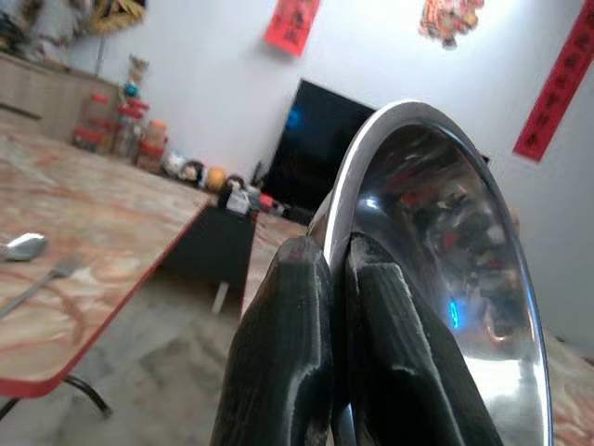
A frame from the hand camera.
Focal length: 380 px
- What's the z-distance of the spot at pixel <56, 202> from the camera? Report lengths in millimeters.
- Close to 690 millimeters.
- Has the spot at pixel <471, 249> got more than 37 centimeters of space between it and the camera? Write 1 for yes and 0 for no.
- 0
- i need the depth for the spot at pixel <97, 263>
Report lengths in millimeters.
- I'd estimate 533 millimeters.
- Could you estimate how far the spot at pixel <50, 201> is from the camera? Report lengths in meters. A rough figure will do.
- Depth: 0.68 meters.
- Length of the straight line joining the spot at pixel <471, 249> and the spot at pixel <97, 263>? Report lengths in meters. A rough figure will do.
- Around 0.51 meters, point to point.
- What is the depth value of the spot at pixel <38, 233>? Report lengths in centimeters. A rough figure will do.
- About 55 centimeters.
